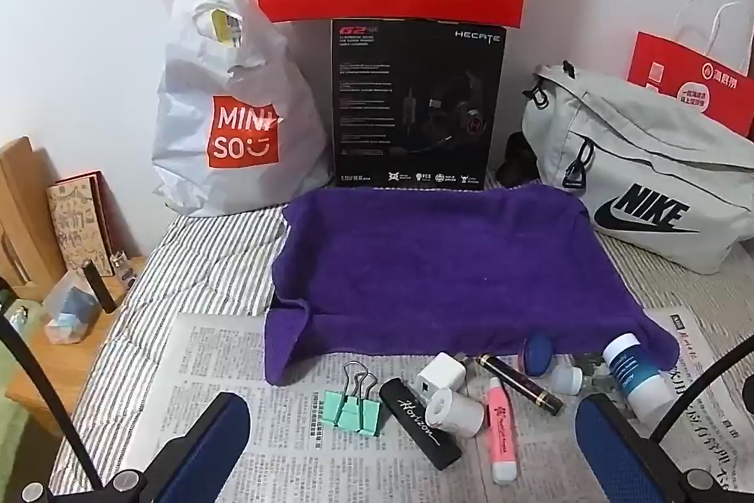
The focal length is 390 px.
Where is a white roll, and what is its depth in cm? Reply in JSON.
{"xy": [450, 413], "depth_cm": 25.2}
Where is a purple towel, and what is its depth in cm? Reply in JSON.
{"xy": [372, 271], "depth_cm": 39.5}
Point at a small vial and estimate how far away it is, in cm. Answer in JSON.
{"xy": [634, 372], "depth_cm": 28.3}
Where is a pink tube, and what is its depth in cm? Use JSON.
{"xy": [500, 409], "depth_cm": 27.8}
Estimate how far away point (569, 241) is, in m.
0.45
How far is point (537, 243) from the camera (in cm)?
44.7
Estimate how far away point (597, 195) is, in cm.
44.2
